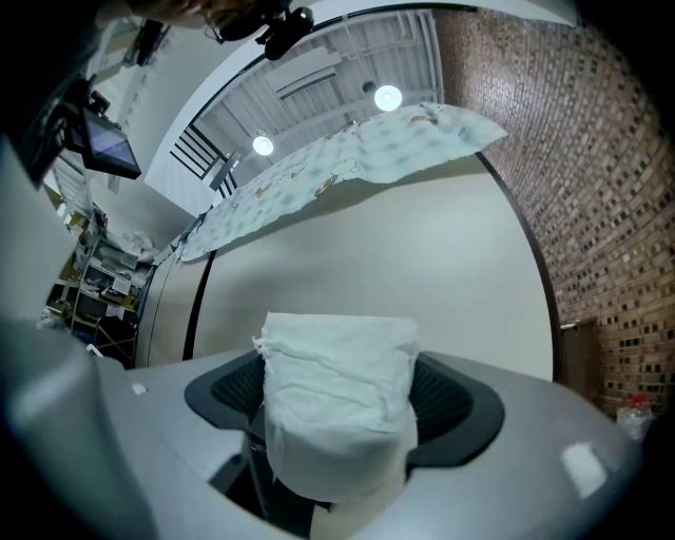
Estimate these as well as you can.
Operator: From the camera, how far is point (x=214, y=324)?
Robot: 385 millimeters
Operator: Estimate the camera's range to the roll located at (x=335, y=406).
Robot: 56 millimeters
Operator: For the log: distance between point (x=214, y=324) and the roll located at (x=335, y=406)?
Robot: 498 millimeters
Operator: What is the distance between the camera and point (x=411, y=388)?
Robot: 66 millimeters
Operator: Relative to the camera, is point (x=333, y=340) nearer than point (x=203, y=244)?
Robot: yes
